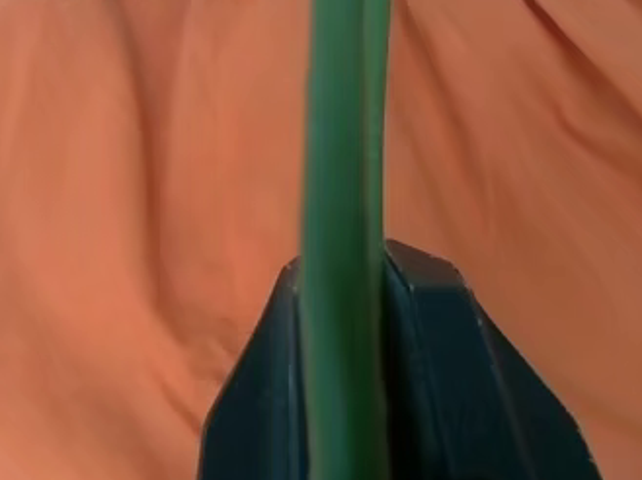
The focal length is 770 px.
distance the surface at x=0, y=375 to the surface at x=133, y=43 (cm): 10.5
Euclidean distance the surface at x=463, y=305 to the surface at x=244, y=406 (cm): 2.3
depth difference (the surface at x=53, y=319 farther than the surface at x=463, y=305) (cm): 13.2
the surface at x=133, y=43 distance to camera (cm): 23.1
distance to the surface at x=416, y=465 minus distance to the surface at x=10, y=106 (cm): -15.6
